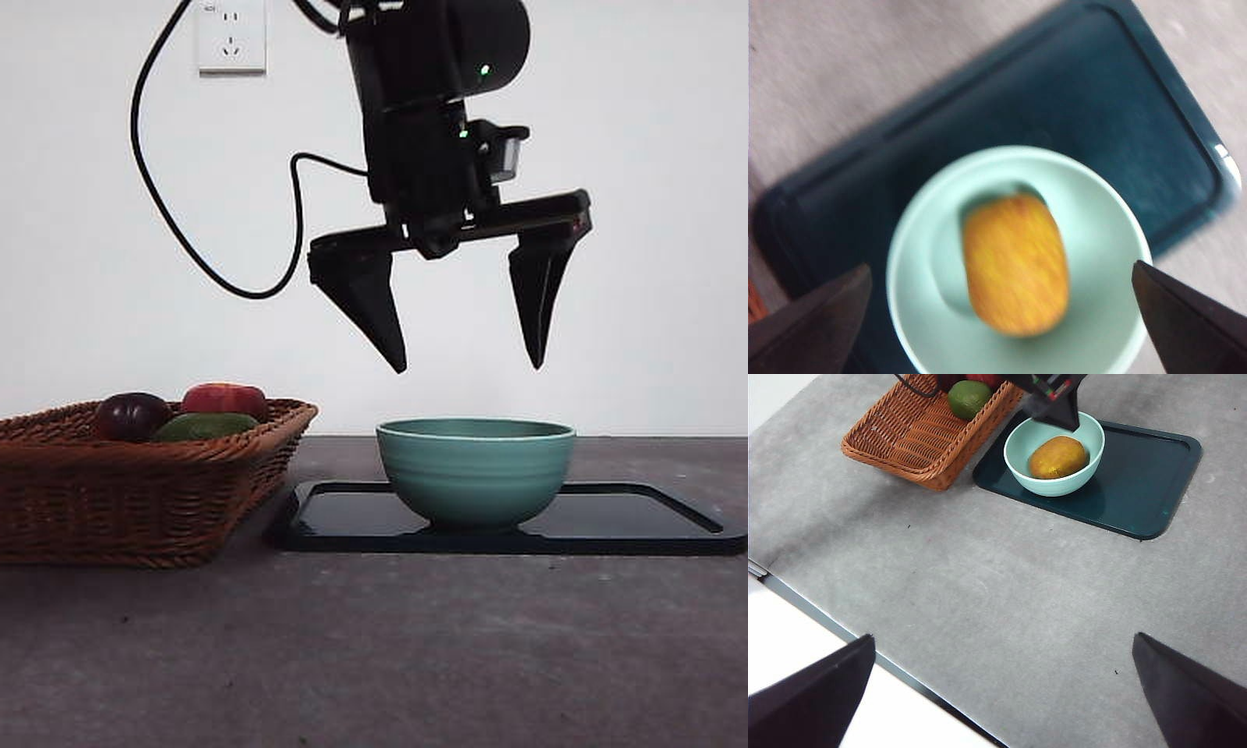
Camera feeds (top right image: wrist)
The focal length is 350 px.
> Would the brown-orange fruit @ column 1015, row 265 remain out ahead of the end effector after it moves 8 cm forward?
No
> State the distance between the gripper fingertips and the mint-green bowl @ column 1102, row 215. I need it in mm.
The gap is 81 mm.
